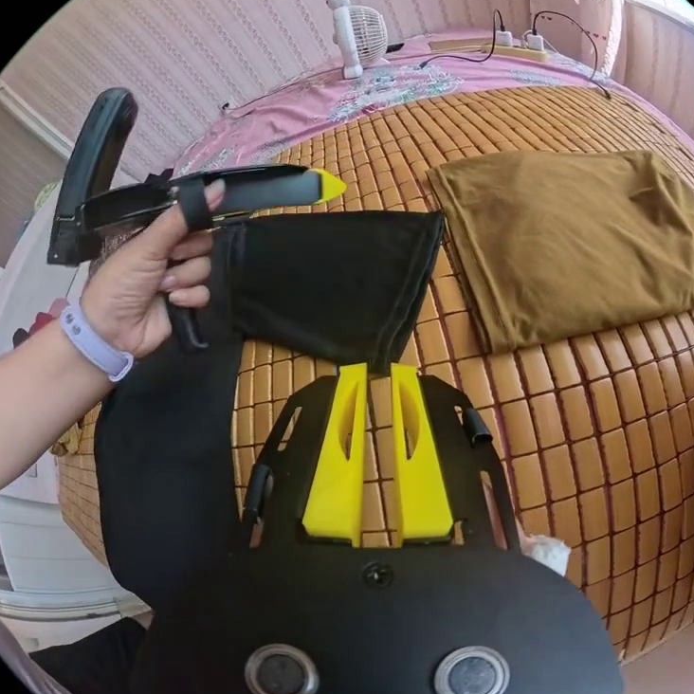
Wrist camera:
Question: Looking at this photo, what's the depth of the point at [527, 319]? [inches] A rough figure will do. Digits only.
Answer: 6

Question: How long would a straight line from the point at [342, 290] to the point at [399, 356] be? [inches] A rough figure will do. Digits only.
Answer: 3

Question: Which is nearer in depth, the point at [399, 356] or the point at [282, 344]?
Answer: point at [399, 356]

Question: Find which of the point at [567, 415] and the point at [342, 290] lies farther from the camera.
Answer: point at [342, 290]

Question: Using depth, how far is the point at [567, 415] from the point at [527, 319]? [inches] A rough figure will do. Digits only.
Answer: 3

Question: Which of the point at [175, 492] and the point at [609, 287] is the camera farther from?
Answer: point at [175, 492]

